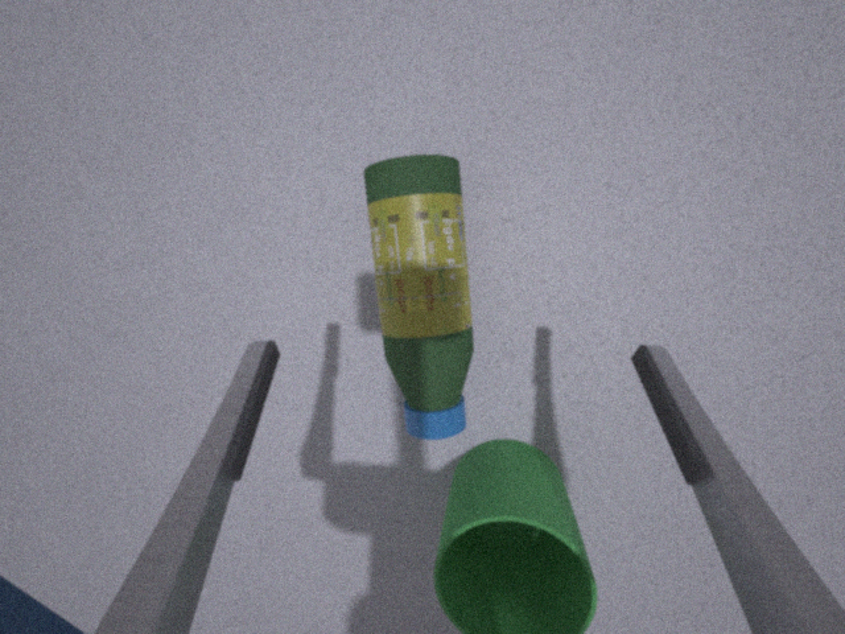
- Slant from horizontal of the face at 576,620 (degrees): 90°
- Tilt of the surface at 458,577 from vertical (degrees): 0°
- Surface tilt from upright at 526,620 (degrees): 0°
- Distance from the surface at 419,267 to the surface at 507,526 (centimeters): 15.2 cm
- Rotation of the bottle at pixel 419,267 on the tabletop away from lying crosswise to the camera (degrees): 84°
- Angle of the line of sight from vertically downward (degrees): 14°
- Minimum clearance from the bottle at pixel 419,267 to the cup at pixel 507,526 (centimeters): 2.0 cm
